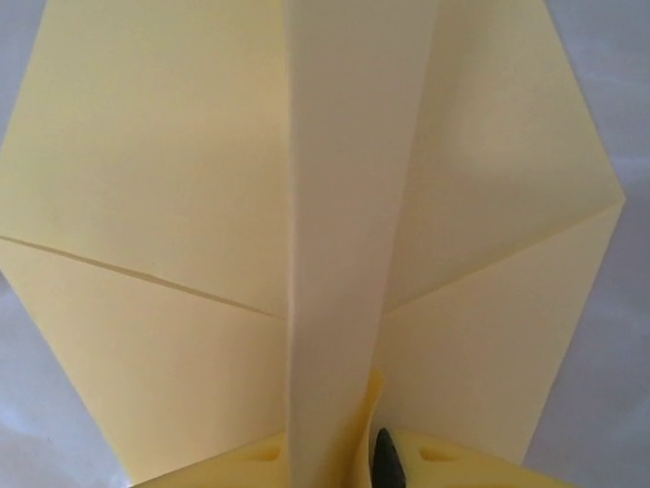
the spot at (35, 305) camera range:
10.1 centimetres
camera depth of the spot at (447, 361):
8.9 centimetres
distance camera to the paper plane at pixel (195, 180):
9.5 centimetres
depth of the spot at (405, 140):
9.0 centimetres
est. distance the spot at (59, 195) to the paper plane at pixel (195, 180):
2.8 centimetres
